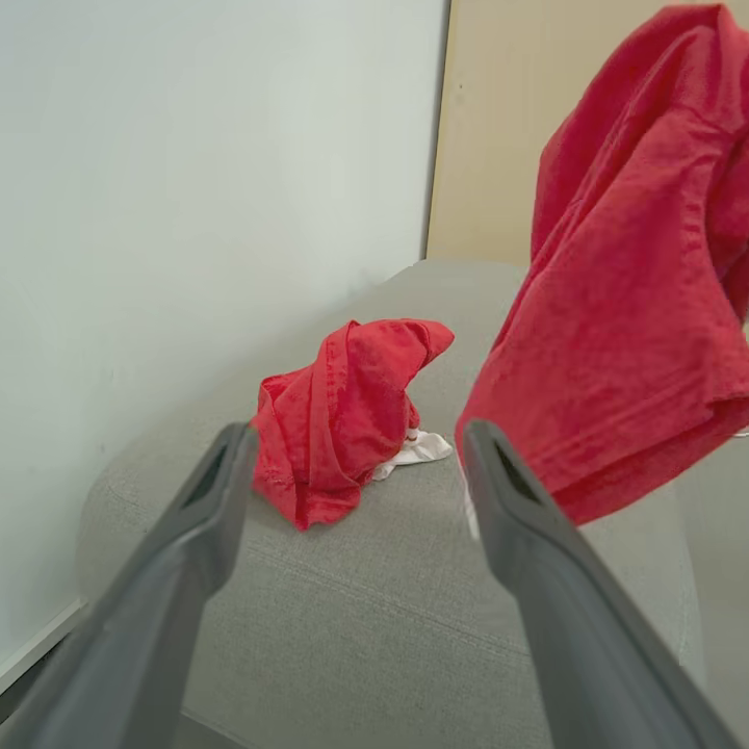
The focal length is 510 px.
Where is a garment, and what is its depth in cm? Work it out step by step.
Position in the image: (334, 417)
Opposite edges: (266, 498), (408, 319)
Size in the image = √((408 - 266)² + (498 - 319)²) = 228 px
True size ≈ 18.6 cm
Distance from the camera = focal length · true size / size in the image = 510 · 18.6 / 228 = 41.6 cm
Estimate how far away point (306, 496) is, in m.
0.42
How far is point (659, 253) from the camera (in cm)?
19.6
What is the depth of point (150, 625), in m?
0.07
